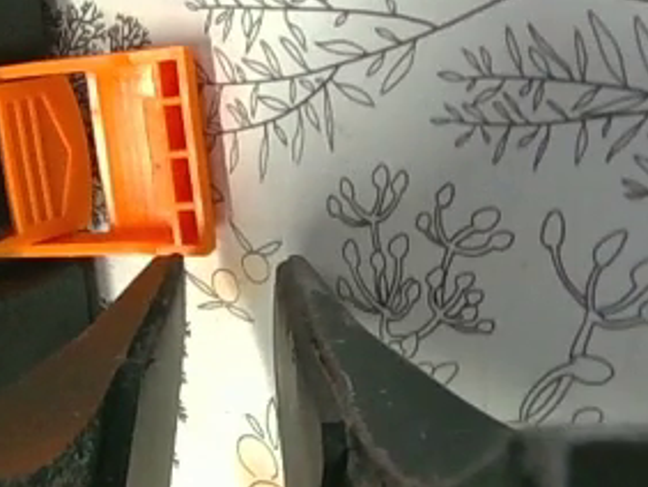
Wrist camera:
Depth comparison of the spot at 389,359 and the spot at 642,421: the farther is the spot at 642,421.
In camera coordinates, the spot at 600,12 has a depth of 0.11 m.
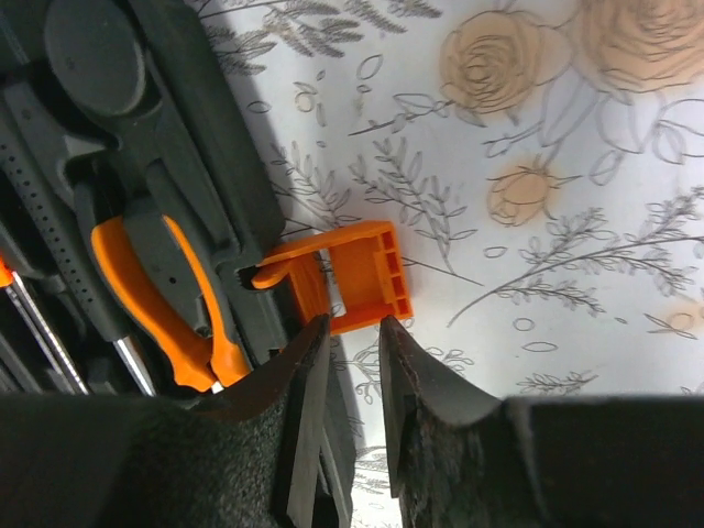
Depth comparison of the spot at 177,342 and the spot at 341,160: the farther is the spot at 177,342.
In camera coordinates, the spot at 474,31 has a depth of 0.12 m.
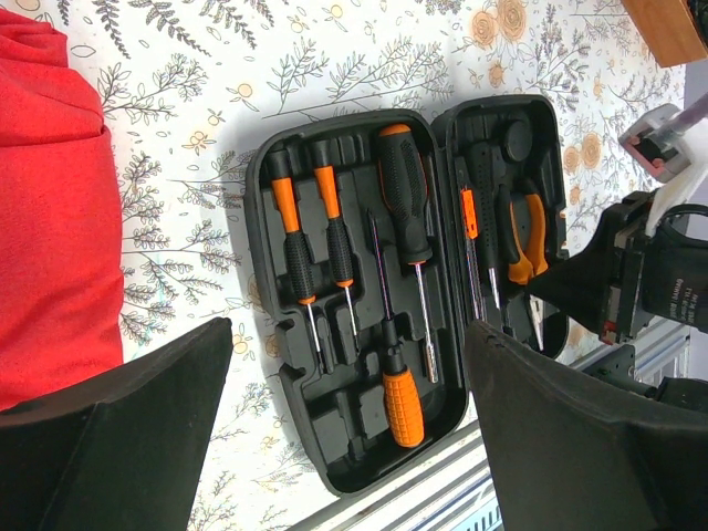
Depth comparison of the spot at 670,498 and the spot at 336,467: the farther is the spot at 336,467.
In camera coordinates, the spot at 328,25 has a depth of 0.28 m.
